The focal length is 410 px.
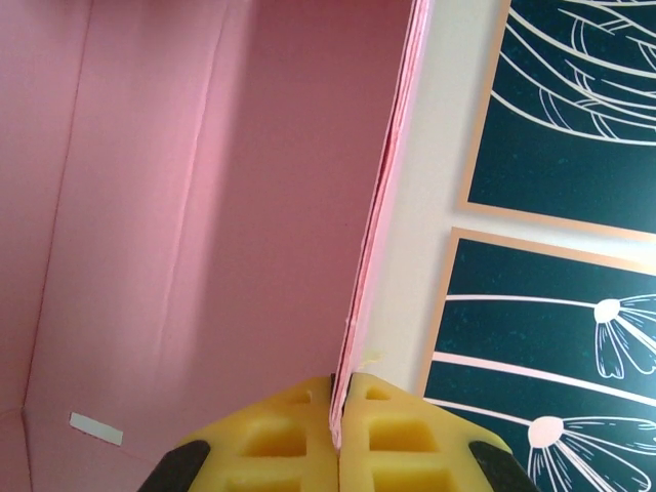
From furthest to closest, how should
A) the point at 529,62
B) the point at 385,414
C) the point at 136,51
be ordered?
the point at 529,62
the point at 136,51
the point at 385,414

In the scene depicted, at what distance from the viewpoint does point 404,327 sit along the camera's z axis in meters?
0.49

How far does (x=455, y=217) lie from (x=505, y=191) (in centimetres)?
6.3

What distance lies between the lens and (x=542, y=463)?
0.45m

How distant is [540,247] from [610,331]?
113 mm

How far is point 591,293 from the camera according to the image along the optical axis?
0.43 m

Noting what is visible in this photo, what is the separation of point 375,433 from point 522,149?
0.47m

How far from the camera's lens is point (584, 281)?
438 millimetres

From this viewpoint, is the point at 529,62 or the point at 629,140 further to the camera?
the point at 529,62

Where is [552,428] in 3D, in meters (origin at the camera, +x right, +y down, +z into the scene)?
(0.249, 0.198, 0.443)

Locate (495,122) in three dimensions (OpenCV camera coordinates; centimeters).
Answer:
(19.5, -14.9, 46.9)

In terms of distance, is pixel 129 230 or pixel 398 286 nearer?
pixel 129 230

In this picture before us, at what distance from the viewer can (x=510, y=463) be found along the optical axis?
5.6 cm

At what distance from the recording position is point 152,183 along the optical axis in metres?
0.13

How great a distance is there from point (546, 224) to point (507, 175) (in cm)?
7.0

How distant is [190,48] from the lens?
125 millimetres

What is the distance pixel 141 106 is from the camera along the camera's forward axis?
0.13 metres
